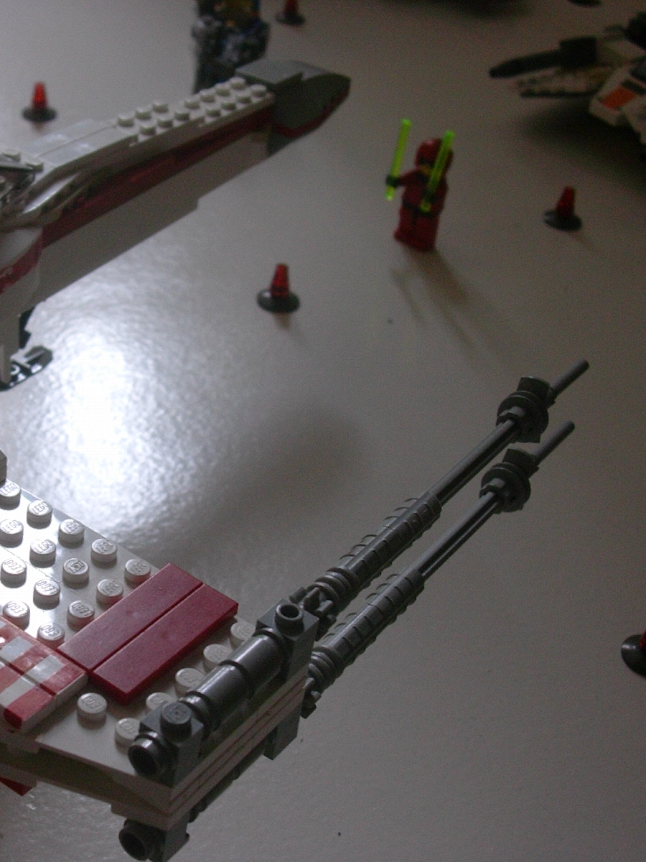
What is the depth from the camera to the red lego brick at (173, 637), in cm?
26.0
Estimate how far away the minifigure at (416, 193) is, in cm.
59.7
